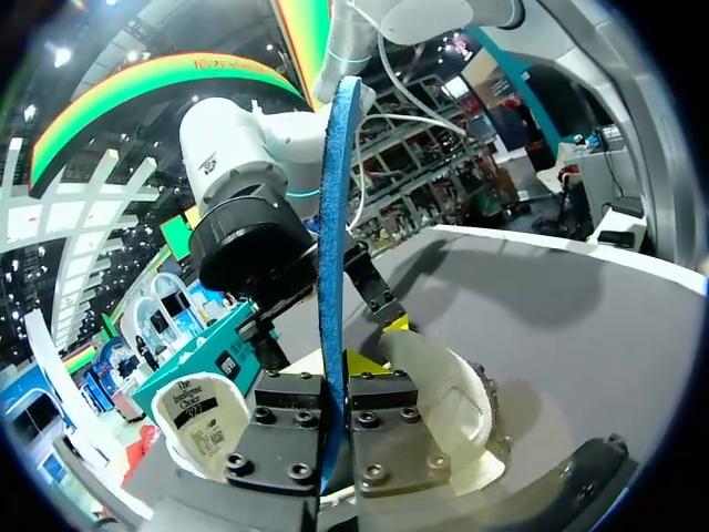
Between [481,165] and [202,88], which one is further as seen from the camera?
[202,88]

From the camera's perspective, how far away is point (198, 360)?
34.5 cm

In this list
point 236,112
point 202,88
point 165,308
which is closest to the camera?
point 236,112

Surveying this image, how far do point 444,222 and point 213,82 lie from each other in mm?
4667

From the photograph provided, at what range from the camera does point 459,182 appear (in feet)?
6.912

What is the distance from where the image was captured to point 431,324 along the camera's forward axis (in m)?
0.312

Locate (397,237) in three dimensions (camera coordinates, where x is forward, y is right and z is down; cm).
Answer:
(229.9, 52.6, -25.9)

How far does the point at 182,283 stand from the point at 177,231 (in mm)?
1744

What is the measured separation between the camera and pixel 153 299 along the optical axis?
4025 mm

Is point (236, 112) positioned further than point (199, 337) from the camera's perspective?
No

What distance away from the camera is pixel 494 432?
0.115m

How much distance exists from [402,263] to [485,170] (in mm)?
2230

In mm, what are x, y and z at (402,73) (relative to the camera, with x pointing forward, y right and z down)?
(3758, 1273, -4150)

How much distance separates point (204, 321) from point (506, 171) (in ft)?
21.142

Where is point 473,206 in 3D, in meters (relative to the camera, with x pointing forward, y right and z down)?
(2.170, 1.369, -0.604)

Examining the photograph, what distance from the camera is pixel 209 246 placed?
0.378 feet

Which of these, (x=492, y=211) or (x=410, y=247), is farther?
(x=492, y=211)

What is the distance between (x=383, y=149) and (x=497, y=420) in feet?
7.409

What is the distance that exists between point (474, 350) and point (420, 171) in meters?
2.163

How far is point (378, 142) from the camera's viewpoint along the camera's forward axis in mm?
2001

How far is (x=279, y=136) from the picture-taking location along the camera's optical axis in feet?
0.814

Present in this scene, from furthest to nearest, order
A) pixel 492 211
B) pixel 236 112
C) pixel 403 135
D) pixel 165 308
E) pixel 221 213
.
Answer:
pixel 165 308, pixel 492 211, pixel 403 135, pixel 236 112, pixel 221 213

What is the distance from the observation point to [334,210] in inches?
3.28
